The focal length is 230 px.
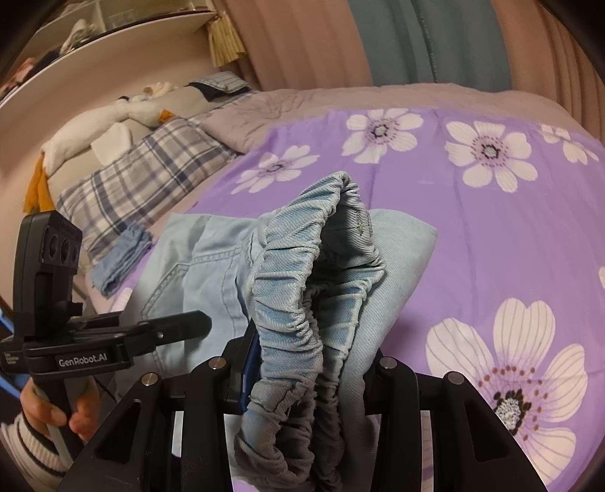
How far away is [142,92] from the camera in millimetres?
840

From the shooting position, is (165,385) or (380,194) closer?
(165,385)

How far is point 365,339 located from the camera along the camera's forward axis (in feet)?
0.267

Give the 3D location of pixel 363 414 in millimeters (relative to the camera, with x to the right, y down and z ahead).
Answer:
(23, 58, 71)

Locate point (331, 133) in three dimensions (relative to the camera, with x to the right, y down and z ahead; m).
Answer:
(0.088, -0.367, 0.606)

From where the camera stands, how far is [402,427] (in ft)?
0.152

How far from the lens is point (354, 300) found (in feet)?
0.284

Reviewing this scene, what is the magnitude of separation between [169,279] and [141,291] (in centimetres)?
2.9

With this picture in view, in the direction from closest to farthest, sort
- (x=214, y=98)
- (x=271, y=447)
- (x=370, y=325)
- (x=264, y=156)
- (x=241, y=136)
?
(x=271, y=447), (x=370, y=325), (x=264, y=156), (x=241, y=136), (x=214, y=98)

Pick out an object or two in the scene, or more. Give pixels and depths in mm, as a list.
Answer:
- elastic waistband (287,303): 69 mm

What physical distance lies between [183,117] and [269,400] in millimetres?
1232

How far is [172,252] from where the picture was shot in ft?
0.587

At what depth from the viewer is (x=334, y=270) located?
0.097m

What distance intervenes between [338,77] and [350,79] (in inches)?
2.80

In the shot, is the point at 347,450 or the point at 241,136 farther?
the point at 241,136

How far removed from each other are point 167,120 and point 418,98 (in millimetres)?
1106

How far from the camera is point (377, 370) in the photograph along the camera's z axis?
0.077m

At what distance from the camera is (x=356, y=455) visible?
70 millimetres
